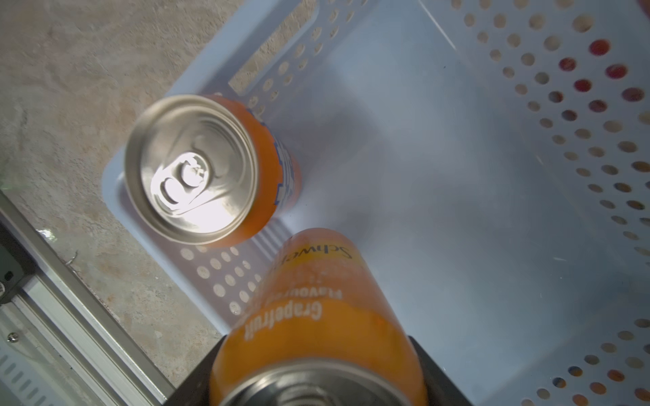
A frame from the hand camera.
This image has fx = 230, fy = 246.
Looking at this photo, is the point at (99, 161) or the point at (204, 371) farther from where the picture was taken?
The point at (99, 161)
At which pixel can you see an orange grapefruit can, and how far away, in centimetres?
(317, 309), 6.3 cm
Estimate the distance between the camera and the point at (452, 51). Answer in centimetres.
~18.1 cm
